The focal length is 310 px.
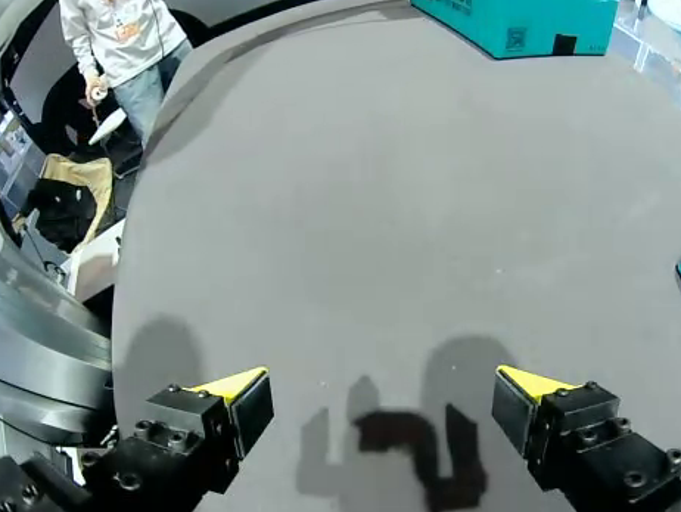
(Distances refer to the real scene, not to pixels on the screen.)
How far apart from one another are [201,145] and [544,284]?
0.471m

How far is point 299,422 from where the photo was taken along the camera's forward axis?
0.701ft

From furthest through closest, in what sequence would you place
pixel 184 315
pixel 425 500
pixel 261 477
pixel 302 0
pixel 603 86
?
pixel 302 0
pixel 603 86
pixel 184 315
pixel 261 477
pixel 425 500

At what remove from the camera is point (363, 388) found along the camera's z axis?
21.6 centimetres

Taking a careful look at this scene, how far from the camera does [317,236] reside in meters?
0.289

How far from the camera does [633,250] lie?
200 millimetres

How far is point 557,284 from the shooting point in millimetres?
211

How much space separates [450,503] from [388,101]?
0.431 meters

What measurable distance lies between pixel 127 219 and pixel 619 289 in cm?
60.5

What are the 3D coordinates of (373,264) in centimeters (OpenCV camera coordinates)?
(2.8, 0.7, 26.2)

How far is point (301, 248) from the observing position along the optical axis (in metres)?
0.287

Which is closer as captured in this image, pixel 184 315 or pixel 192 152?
pixel 184 315

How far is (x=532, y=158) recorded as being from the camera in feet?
0.904

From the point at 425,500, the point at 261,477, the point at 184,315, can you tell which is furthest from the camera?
the point at 184,315

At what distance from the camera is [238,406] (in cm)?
8.0

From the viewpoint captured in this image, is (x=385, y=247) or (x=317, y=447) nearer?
(x=317, y=447)

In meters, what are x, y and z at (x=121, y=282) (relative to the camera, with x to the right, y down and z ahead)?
(-0.287, 0.032, 0.333)

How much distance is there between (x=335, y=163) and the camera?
330 mm

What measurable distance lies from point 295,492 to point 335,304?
15.8cm

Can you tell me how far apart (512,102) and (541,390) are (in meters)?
0.379

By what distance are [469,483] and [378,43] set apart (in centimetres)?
62.1

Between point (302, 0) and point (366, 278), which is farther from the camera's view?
point (302, 0)

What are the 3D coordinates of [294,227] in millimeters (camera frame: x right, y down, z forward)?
(-45, -27, 300)
